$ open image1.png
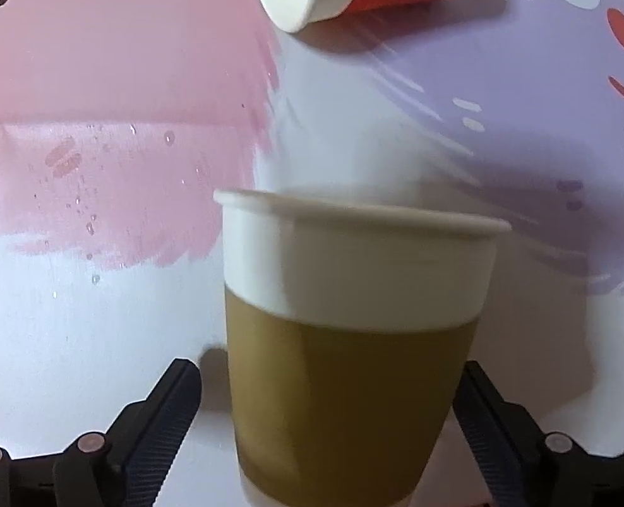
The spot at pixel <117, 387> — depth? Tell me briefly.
129 millimetres.
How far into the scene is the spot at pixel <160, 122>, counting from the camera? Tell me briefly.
About 129 millimetres.
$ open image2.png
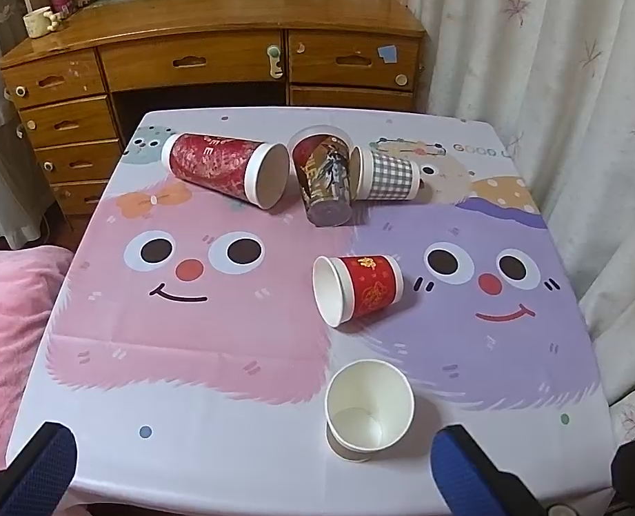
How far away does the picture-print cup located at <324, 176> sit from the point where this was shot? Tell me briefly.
I'd say 551 millimetres.
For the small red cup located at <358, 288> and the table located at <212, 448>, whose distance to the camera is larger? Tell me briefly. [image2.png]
The small red cup is further.
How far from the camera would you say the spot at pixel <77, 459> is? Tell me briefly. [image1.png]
Approximately 65 millimetres.
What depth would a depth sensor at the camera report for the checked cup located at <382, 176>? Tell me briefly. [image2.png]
About 583 millimetres from the camera.
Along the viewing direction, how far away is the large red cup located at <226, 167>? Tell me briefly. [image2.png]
Roughly 557 millimetres.
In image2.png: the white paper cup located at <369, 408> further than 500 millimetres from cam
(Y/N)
N
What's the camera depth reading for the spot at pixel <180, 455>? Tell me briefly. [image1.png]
Around 133 millimetres.
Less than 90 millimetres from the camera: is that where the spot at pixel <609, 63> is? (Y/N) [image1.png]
N
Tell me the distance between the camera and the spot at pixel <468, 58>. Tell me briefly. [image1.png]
The camera is 143 millimetres from the spot at pixel <468, 58>.
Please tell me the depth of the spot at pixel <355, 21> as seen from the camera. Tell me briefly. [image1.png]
136 millimetres.
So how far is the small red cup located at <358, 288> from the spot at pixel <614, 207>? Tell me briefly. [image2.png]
Roughly 386 millimetres in a straight line.
